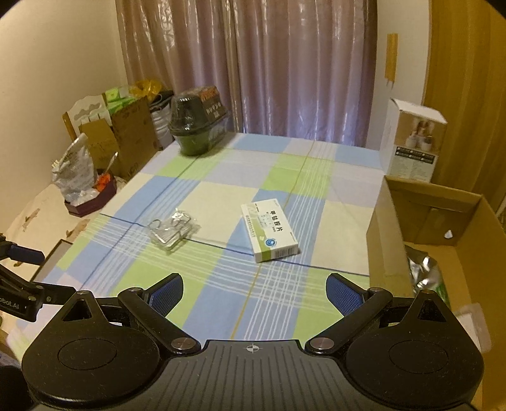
Q1. Compare the depth of the medicine box at 268,233 and the cardboard box at 384,240; which is closer to the camera?
A: the cardboard box B: the medicine box
A1. A

Q2. I'd like to know the width of the medicine box at 268,233.
A: 6.9 centimeters B: 4.5 centimeters
A2. A

